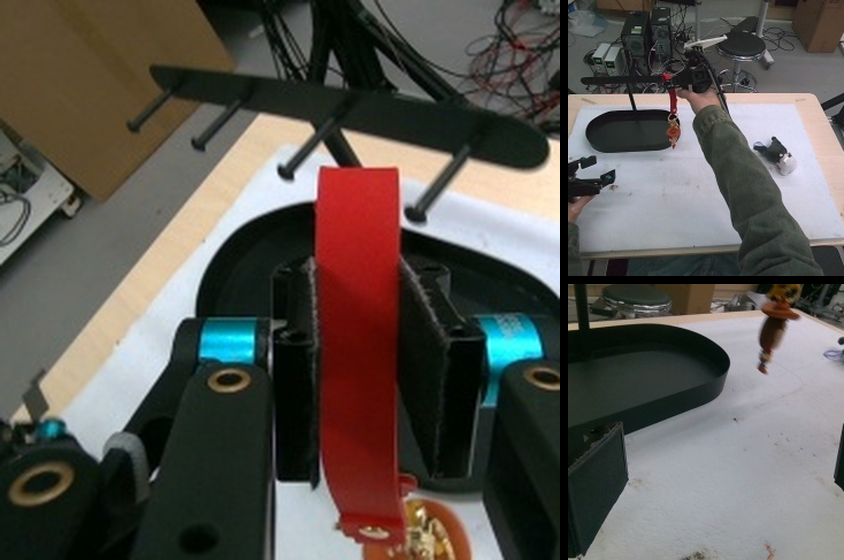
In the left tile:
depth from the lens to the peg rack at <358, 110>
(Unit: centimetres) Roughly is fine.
22 centimetres
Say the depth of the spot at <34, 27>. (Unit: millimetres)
1448 millimetres
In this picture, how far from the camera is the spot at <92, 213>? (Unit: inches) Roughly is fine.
72 inches
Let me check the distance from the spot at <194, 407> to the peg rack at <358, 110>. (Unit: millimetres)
181 millimetres
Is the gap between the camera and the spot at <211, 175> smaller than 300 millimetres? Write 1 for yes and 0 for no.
0
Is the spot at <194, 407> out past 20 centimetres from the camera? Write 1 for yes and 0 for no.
0
